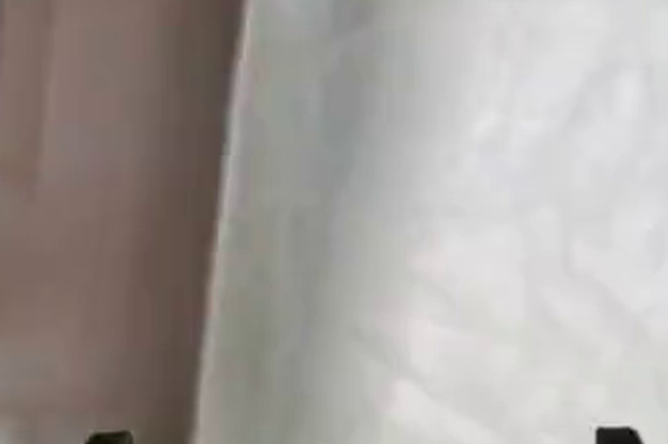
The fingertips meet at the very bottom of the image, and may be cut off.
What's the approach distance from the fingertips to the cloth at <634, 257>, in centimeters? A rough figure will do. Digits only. 26
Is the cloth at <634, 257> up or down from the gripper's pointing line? down
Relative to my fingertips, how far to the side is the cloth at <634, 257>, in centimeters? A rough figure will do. right by 13
